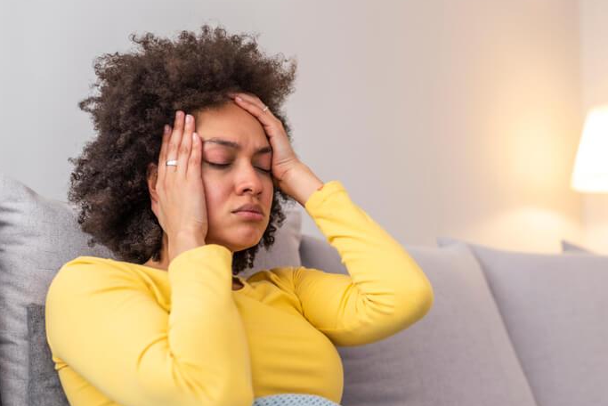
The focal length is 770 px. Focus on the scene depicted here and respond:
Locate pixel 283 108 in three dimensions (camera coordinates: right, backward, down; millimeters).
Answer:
(-59, -2285, -279)

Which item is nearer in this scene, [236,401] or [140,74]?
[236,401]

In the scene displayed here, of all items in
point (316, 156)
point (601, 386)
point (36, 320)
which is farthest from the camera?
point (316, 156)

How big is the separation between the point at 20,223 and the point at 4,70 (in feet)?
2.08

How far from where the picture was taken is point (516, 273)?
6.51 feet

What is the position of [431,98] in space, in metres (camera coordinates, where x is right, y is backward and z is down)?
(0.47, -2.82, -0.38)

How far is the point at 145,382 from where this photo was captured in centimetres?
94

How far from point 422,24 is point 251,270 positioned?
5.27 feet

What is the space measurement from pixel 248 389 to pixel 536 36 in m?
2.86

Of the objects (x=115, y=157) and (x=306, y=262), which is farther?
(x=306, y=262)

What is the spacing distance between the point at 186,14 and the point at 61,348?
1231 millimetres

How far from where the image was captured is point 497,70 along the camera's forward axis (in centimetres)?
316

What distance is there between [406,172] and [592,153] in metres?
0.92

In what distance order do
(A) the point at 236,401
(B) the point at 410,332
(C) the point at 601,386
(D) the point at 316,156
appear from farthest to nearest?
(D) the point at 316,156 → (C) the point at 601,386 → (B) the point at 410,332 → (A) the point at 236,401

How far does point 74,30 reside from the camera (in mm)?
1845

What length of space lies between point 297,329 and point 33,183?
87cm

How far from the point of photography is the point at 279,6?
2315 millimetres

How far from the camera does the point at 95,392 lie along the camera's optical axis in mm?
1076

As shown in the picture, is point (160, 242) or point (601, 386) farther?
point (601, 386)

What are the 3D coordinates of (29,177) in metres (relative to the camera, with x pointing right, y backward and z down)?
(-0.61, -1.76, -0.06)

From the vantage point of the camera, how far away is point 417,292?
3.99 feet

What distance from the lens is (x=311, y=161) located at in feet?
7.77

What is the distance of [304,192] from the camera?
1.28m
